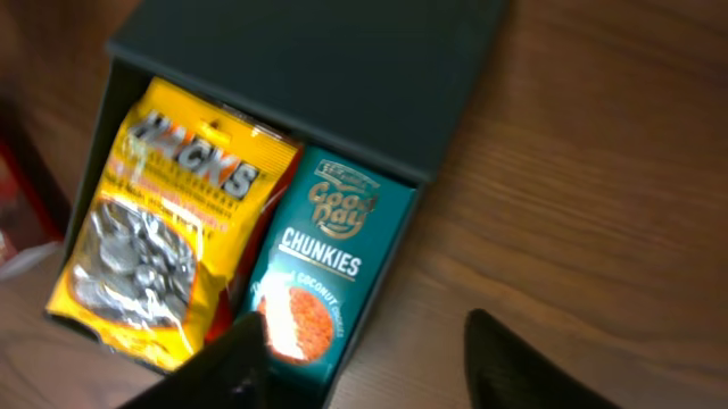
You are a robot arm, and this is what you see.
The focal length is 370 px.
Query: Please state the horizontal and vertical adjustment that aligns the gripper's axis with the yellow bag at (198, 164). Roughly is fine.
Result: You'd go 10 centimetres left and 0 centimetres up.
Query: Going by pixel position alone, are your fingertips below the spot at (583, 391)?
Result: No.
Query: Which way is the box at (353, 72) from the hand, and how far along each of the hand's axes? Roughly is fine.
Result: About 1 centimetre left, 5 centimetres up and 14 centimetres forward.
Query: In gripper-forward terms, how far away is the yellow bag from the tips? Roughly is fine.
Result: The yellow bag: 14 centimetres.
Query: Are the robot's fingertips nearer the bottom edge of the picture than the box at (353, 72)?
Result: Yes.
